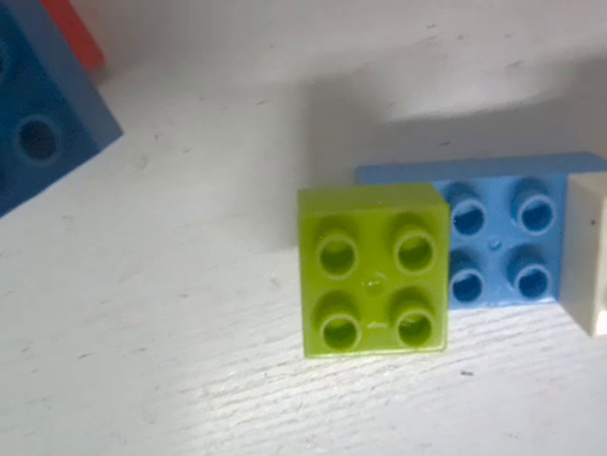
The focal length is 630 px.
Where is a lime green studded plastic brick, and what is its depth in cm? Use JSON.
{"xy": [369, 230], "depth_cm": 12.9}
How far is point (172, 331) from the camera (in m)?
0.17
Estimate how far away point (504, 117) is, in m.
0.16
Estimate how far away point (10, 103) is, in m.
0.12
